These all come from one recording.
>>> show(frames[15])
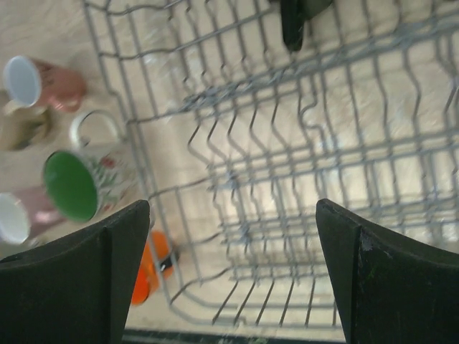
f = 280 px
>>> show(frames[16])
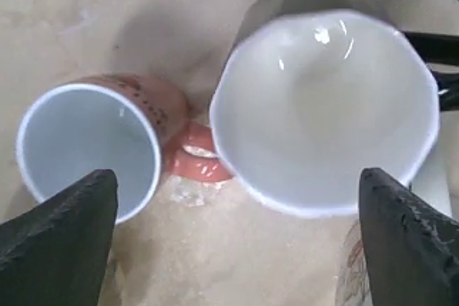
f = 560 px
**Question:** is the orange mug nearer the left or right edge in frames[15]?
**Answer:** left

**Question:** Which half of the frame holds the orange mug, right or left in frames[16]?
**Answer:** left

